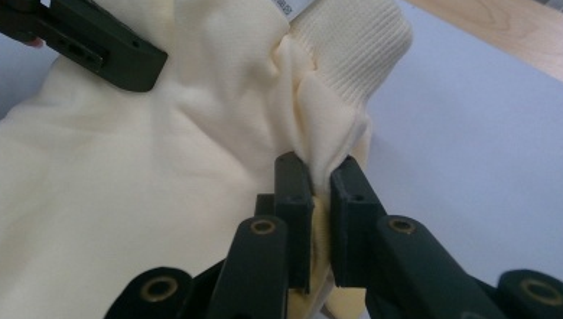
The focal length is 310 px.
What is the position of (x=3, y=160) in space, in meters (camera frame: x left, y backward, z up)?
(0.113, -0.127, -0.001)

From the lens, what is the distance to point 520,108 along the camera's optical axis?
189mm

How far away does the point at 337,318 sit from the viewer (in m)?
0.121

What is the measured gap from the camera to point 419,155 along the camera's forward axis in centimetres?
17.8

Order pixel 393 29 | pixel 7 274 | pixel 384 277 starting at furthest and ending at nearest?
pixel 7 274 > pixel 393 29 > pixel 384 277

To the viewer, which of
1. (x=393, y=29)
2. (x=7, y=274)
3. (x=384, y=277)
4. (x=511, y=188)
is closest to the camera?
(x=384, y=277)

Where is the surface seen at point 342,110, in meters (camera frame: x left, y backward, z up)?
(-0.018, -0.090, 0.014)

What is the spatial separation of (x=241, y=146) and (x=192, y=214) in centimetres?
3.5

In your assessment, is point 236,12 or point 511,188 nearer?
point 236,12

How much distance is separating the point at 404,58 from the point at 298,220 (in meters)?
0.180

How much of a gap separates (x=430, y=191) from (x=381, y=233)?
0.117 meters

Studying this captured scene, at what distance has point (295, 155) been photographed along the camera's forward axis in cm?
9.8

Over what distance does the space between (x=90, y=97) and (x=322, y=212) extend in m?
0.106

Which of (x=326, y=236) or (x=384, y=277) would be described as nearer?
(x=384, y=277)

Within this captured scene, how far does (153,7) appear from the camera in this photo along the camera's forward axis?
10.2 centimetres

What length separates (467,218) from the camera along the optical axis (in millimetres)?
159

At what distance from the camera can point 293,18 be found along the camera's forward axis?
0.094 meters

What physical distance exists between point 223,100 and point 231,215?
0.045m

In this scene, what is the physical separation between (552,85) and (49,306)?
0.283 m

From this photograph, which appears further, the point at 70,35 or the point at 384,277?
the point at 70,35

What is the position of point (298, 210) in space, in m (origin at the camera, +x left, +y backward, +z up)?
(-0.004, -0.075, -0.012)

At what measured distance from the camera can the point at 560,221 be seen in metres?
0.157

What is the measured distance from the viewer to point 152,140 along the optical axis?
0.128 metres
